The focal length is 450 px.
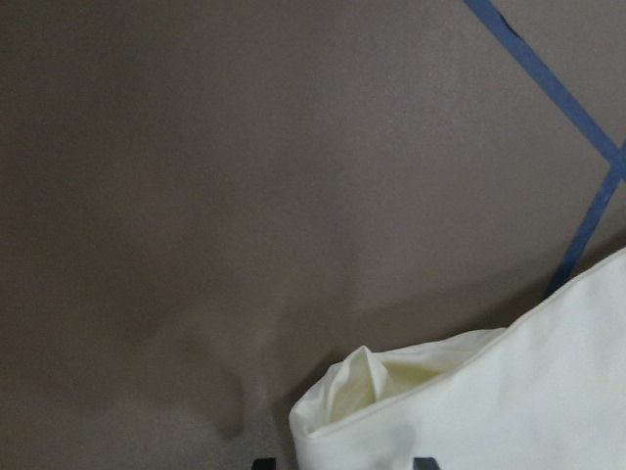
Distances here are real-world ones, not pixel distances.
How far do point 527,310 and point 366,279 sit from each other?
8.9 cm

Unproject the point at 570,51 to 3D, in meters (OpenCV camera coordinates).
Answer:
(0.122, -0.088, 0.215)

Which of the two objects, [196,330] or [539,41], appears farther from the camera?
[539,41]

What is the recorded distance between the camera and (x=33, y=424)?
0.146 metres

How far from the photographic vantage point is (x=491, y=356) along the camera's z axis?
0.197 m

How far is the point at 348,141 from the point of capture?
178 mm

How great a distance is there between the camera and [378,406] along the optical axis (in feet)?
0.572

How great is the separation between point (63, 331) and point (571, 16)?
9.95 inches

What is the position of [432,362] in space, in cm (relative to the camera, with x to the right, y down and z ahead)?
(5.0, 5.2, 19.1)

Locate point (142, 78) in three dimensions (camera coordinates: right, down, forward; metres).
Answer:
(-0.056, -0.052, 0.150)

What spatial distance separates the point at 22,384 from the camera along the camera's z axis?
14.6 centimetres

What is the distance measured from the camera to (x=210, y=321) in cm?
16.4

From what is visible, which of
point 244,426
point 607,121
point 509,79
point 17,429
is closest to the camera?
point 17,429

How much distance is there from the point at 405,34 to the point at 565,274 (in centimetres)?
14.0

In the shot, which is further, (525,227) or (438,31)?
(525,227)

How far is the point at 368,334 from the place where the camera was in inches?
7.38

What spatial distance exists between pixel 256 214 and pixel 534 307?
0.445 ft

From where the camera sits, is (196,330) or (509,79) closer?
(196,330)

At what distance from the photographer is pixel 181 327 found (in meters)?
0.160

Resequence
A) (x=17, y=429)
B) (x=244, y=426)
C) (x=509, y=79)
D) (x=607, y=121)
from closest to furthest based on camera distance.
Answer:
(x=17, y=429)
(x=244, y=426)
(x=509, y=79)
(x=607, y=121)

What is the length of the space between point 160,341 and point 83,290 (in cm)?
3.1

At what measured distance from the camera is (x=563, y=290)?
212 mm

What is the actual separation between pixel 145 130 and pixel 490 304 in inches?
6.41
